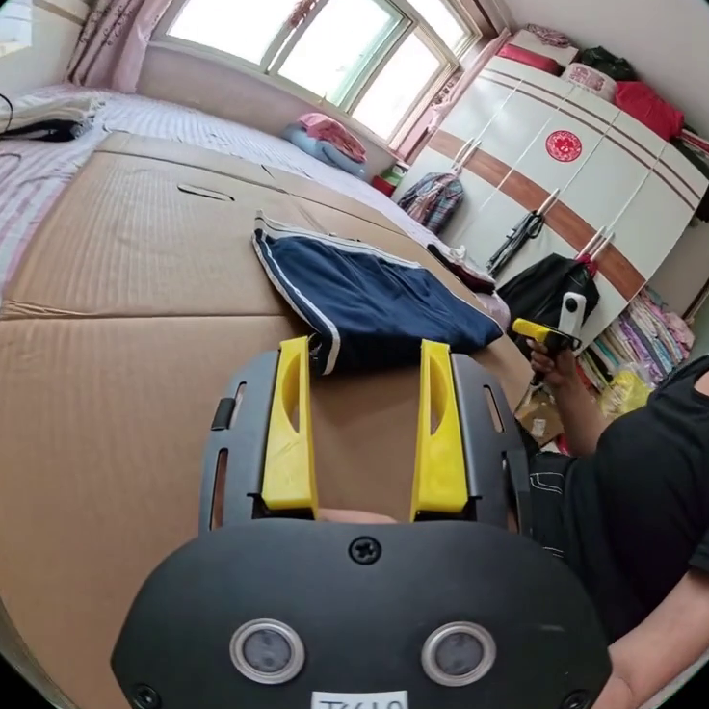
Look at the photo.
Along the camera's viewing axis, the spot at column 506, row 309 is 161.0 cm out.
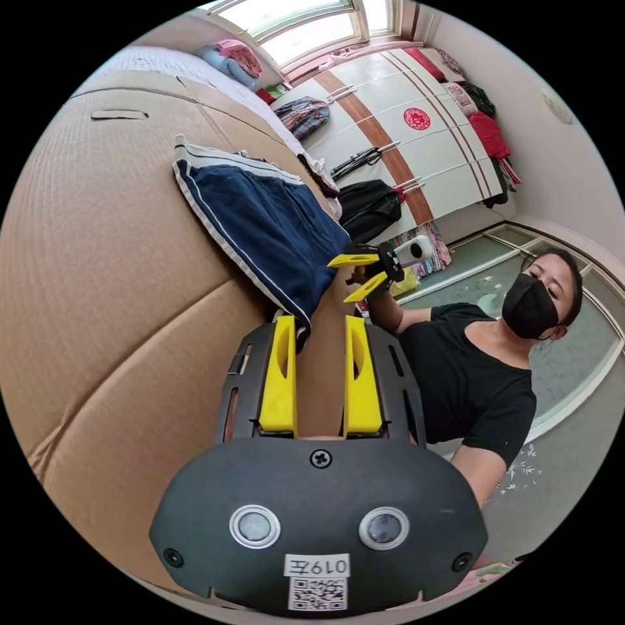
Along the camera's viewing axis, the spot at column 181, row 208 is 17.4 cm out.
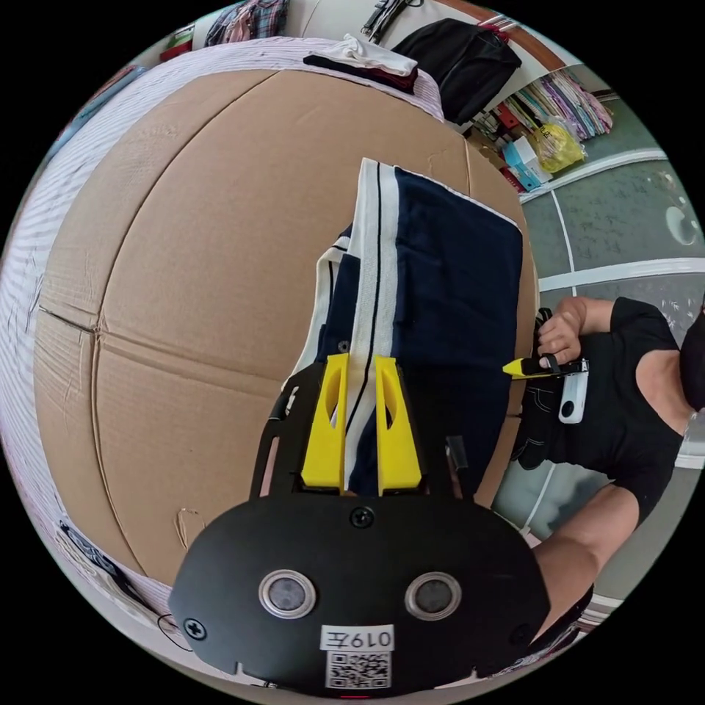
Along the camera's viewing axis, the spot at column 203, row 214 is 18.6 cm out.
